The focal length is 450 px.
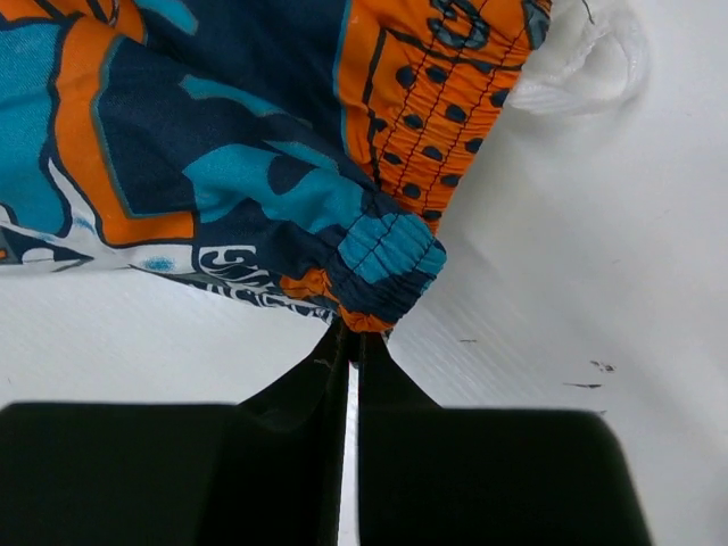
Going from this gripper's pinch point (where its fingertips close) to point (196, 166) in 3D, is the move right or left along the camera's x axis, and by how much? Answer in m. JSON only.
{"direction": "left", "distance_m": 0.052}

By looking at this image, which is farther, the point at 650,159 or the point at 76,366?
the point at 76,366

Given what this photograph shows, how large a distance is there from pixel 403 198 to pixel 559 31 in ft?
0.254

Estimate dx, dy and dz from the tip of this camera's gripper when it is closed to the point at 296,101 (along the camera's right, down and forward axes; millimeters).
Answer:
(-21, -76, 0)

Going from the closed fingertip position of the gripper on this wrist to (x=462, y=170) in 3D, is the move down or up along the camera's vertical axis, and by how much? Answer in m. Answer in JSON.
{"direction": "up", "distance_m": 0.052}

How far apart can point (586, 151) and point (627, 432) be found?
13.0 centimetres

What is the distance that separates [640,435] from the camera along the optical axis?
0.666ft

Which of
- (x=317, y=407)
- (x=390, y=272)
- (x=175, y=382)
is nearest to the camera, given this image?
(x=317, y=407)

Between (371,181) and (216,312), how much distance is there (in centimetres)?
9.9

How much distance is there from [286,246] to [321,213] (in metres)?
0.016

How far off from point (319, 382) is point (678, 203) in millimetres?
160

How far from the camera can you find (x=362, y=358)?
10.5 centimetres

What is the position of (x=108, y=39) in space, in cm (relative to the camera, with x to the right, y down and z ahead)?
(-8.8, -7.6, 14.4)

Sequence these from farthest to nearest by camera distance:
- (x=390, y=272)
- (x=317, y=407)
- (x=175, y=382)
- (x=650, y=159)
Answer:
1. (x=175, y=382)
2. (x=650, y=159)
3. (x=390, y=272)
4. (x=317, y=407)

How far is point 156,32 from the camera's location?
147mm

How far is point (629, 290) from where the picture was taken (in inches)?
7.19

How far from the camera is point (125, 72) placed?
0.466ft

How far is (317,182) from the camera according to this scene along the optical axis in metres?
0.138

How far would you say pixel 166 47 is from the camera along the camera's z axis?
14.8 cm

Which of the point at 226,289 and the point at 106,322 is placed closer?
the point at 226,289

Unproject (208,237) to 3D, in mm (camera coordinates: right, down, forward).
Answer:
(-57, -11, 149)

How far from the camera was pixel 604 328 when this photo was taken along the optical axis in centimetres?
18.8

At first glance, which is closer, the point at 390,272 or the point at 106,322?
the point at 390,272

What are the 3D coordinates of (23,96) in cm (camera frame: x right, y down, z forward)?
(-11.9, -5.8, 14.6)

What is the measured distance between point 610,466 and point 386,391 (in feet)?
0.187

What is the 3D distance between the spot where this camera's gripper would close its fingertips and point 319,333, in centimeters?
5.0

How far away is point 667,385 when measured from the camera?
0.642 ft
